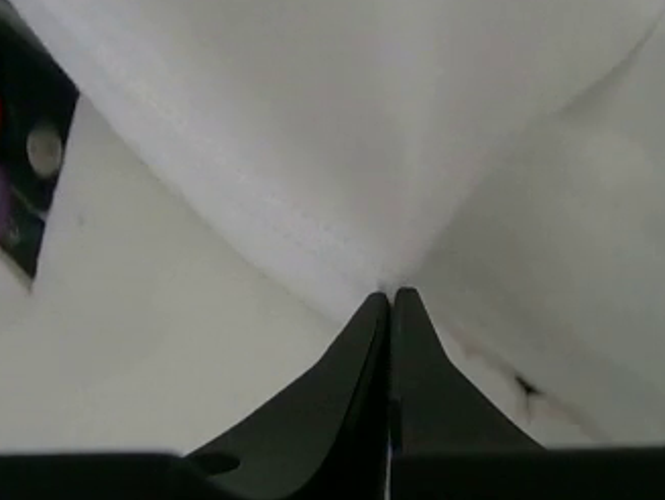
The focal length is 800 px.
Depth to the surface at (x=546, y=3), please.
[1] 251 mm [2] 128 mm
1

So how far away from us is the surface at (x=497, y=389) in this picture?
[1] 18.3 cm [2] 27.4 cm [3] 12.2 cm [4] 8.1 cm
2

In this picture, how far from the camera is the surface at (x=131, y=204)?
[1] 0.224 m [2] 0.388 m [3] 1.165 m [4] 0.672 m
2

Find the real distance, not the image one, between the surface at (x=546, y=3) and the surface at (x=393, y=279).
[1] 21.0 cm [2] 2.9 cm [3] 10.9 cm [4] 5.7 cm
3

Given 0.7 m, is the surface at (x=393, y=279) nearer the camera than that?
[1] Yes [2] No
1

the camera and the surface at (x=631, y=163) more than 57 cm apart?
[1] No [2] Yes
1

